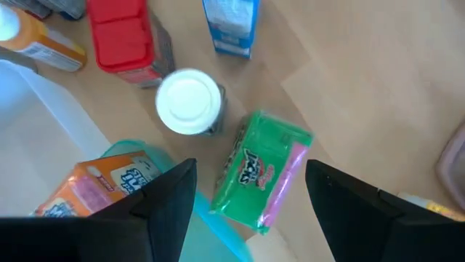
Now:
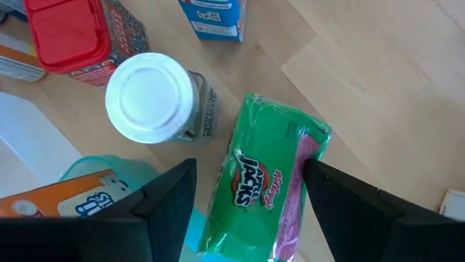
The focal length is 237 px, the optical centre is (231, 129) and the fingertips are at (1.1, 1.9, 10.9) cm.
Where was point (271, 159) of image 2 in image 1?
[268, 156]
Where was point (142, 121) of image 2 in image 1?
[182, 118]
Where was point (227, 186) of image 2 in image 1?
[236, 168]
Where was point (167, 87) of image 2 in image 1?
[203, 96]
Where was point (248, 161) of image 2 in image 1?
[251, 155]
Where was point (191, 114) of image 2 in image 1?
[217, 118]
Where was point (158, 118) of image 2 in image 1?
[193, 117]
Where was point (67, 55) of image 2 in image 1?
[120, 60]
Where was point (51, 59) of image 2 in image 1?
[107, 61]
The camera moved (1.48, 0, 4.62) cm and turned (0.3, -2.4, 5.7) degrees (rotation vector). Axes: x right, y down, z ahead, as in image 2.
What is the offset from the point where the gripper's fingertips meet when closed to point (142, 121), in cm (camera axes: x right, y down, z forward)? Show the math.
In image 1: (182, 118)
Lens distortion: small
With the camera's turn undone = (182, 118) rotated by (-0.3, 2.4, -5.7) degrees = (191, 124)
Parallax in x = 191 - 142 = 49 px
Pixels from centre = 191 - 231 = -40 px
Depth = (focal length × move right - pixels from centre × move ahead) / parallax = (237 × 1.48 - (-40) × 4.62) / 49 = (350.76 - (-184.8)) / 49 = 535.56 / 49 = 10.9 cm
Right of the camera = (x - centre x) × depth / focal length = (142 - 231) × 10.9 / 237 = -4.1 cm
Down from the camera = (y - centre y) × depth / focal length = (121 - 129) × 10.9 / 237 = -0.4 cm
Offset = (right, down, depth) - fingertips = (-4.1, -0.4, 10.9) - (1.1, 1.9, 10.9) = (-5.2, -2.3, 0.0) cm
If I closed now, would that point be between the fingertips? no
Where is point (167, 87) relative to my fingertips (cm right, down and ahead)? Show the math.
In image 1: (203, 96)
Lens distortion: small
With the camera's turn undone = (203, 96) rotated by (-0.3, 2.4, -5.7) degrees = (210, 100)
Parallax in x = 210 - 167 = 43 px
Pixels from centre = 210 - 231 = -21 px
Depth = (focal length × move right - pixels from centre × move ahead) / parallax = (237 × 1.48 - (-21) × 4.62) / 43 = (350.76 - (-97.02)) / 43 = 447.78 / 43 = 10.4 cm
Right of the camera = (x - centre x) × depth / focal length = (167 - 231) × 10.4 / 237 = -2.8 cm
Down from the camera = (y - centre y) × depth / focal length = (87 - 129) × 10.4 / 237 = -1.8 cm
Offset = (right, down, depth) - fingertips = (-2.8, -1.8, 10.4) - (1.1, 1.9, 10.9) = (-3.9, -3.7, -0.5) cm
If I closed now, would that point be between the fingertips? no
